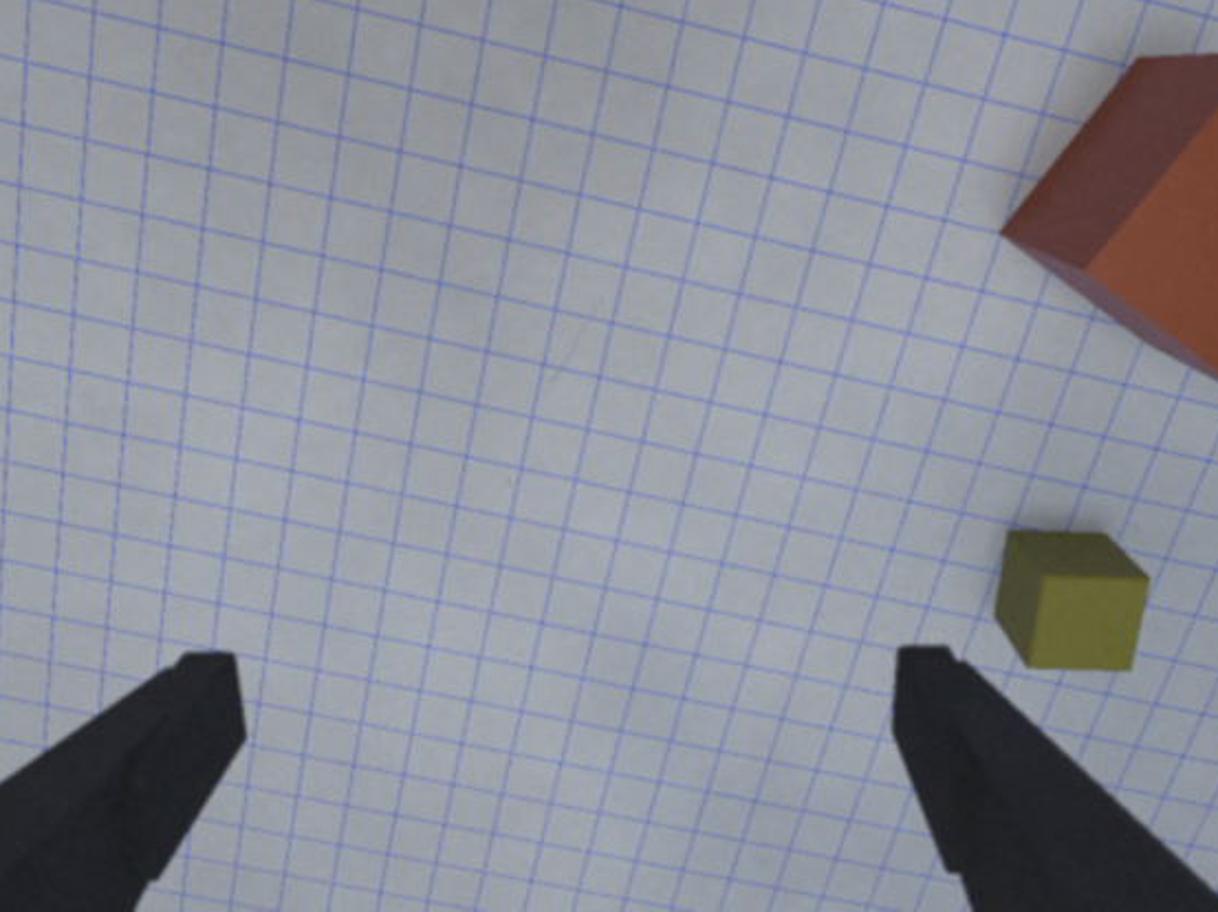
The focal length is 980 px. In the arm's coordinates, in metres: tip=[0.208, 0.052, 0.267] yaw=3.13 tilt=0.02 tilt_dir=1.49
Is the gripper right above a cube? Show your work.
Cube: pixel (1205, 214)
Where the gripper would land: (614, 333)
Error right in the picture ≈ 0.136 m
Error up in the picture ≈ 0.042 m
Picture right, in the arm's axes = (cos(yaw), sin(yaw)) = (cos(3.13), sin(3.13)) = (-1.000, 0.012)
Picture up, in the arm's axes = (-sin(yaw), cos(yaw)) = (-0.012, -1.000)
Move = error right * picture right + error up * picture up = 0.136 * (-1.000, 0.012) + 0.042 * (-0.012, -1.000) = (-0.137, -0.040) m
Goal = tip + move = (0.208, 0.052) + (-0.137, -0.040) = (0.071, 0.012) m
Length of the move = sqrt((-0.137)^2 + (-0.040)^2) = 0.143 m
Lined up (within 0.02 m)? 0.143 >= 0.02, so no
